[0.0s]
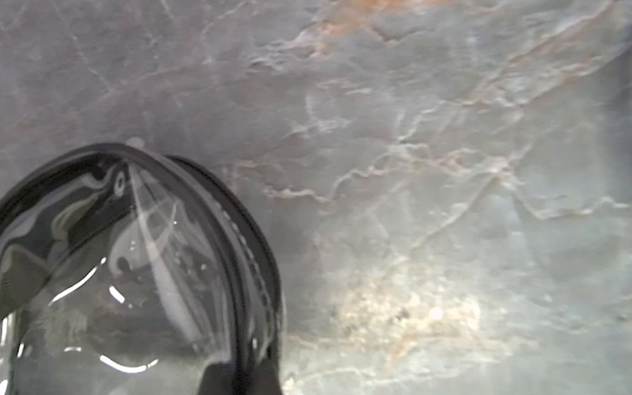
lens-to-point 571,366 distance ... 15 centimeters
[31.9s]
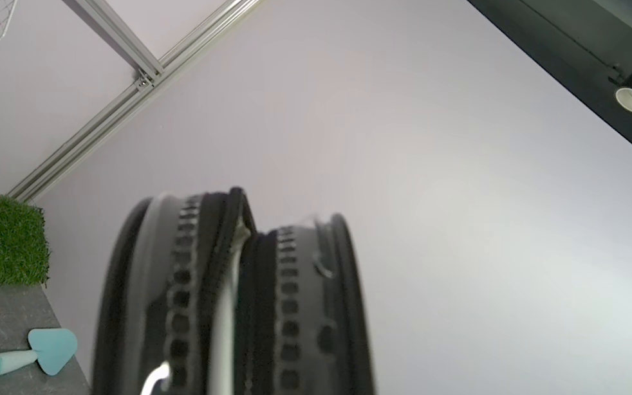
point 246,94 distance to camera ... 84 centimeters
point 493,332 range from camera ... 77 centimeters
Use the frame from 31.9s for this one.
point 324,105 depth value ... 84 centimeters
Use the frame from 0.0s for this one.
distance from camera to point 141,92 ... 11 centimeters
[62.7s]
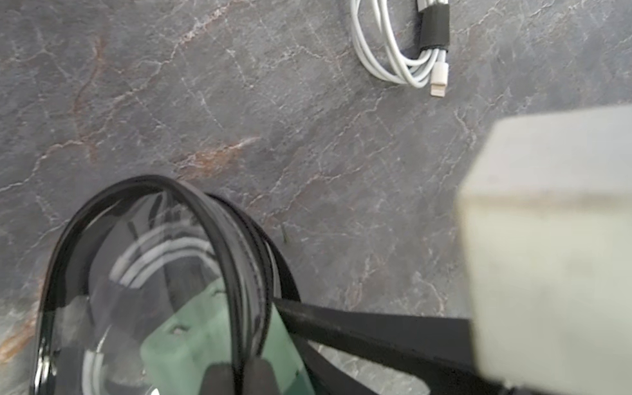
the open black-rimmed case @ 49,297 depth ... 14 centimeters
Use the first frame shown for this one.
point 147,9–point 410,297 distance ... 10 centimeters
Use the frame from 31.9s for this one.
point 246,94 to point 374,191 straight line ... 30 centimeters
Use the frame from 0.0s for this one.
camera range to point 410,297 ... 13 centimeters
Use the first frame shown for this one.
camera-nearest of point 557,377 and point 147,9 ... point 147,9
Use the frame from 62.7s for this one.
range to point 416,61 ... 23 centimeters
